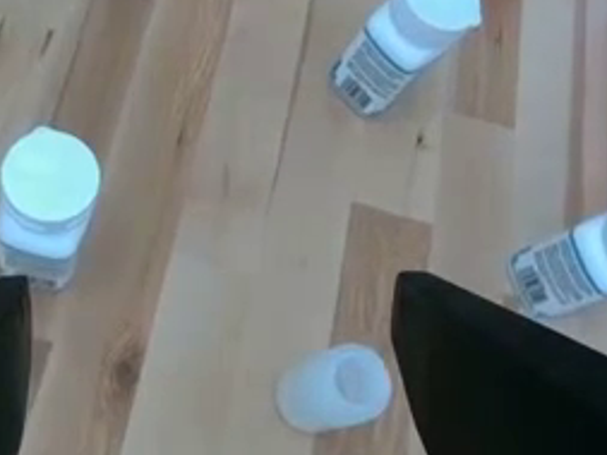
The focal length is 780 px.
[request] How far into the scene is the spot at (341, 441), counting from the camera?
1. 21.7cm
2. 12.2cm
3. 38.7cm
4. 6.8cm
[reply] 3. 38.7cm
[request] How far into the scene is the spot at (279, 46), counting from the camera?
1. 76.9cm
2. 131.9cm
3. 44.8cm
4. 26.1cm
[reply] 3. 44.8cm
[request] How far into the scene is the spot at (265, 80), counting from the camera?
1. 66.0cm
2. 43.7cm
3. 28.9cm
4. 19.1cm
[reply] 2. 43.7cm
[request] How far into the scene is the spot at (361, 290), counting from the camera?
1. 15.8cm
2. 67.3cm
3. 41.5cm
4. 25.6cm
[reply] 3. 41.5cm
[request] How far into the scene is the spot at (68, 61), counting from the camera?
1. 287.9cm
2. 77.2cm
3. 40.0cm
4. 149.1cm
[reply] 3. 40.0cm
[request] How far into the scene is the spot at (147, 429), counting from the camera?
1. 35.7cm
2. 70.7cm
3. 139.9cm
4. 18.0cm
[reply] 1. 35.7cm
